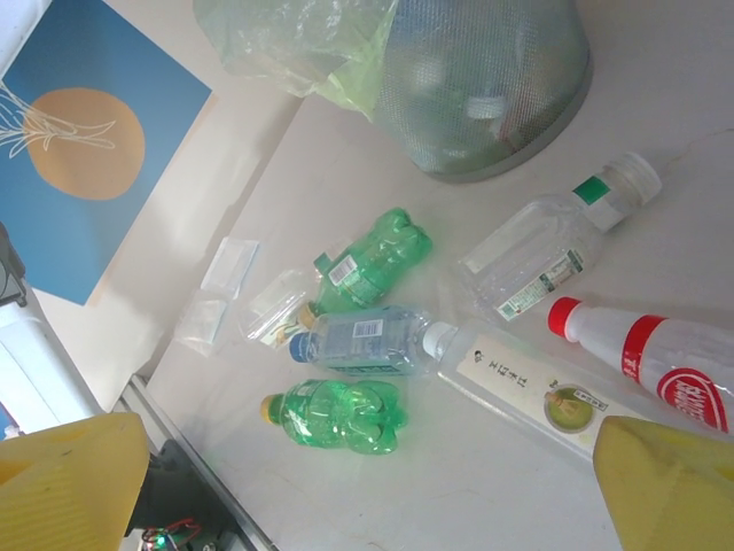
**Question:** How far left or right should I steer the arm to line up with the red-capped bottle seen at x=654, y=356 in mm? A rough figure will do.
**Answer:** right by 168 mm

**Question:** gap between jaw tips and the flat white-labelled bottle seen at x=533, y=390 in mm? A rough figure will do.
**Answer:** 223 mm

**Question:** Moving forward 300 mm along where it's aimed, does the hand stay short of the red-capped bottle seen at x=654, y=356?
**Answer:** no

